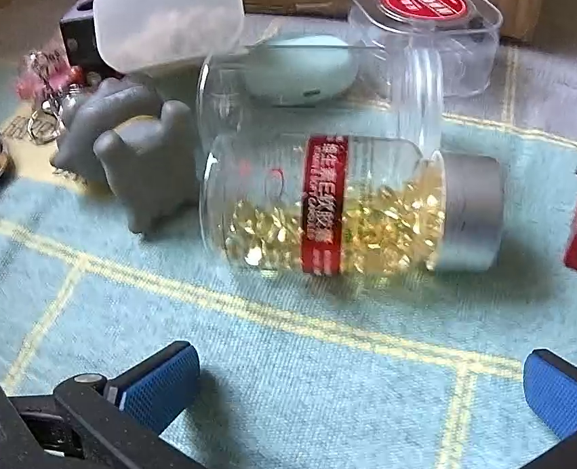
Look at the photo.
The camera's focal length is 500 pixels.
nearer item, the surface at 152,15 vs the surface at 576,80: the surface at 152,15
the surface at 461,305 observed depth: 163 millimeters
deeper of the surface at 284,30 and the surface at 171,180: the surface at 284,30
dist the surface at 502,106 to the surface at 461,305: 125 millimeters
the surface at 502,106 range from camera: 235 millimeters
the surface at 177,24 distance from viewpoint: 195 millimeters
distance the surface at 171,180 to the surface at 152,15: 72 millimeters
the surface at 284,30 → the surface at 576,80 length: 179 millimeters
